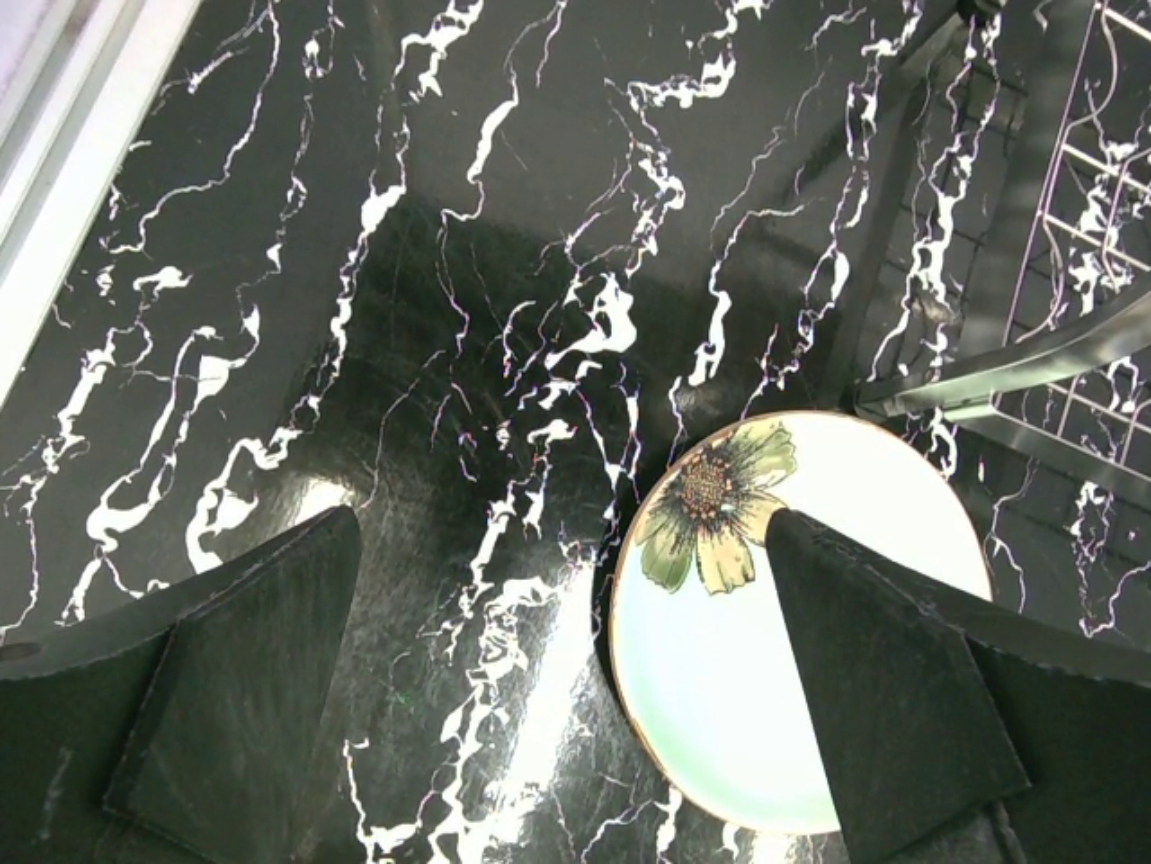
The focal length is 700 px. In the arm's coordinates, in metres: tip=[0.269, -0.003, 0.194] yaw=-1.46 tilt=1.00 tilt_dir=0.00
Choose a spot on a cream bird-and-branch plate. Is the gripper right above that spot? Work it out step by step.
Cream bird-and-branch plate: at (705, 670)
Where the gripper would land: (499, 525)
Gap right in the image: about 0.099 m
Gap up in the image: about -0.067 m
Image right, in the arm's axes = (cos(yaw), sin(yaw)) = (cos(-1.46), sin(-1.46)) = (0.111, -0.994)
Image up, in the arm's axes = (-sin(yaw), cos(yaw)) = (0.994, 0.111)
Move = gap right * image right + gap up * image up = 0.099 * (0.111, -0.994) + (-0.067) * (0.994, 0.111) = (-0.056, -0.106) m
New position = tip + move = (0.269, -0.003) + (-0.056, -0.106) = (0.213, -0.109) m
Length of the move = sqrt((-0.056)^2 + (-0.106)^2) = 0.120 m
Lined up (within 0.02 m)? 0.120 >= 0.02, so no
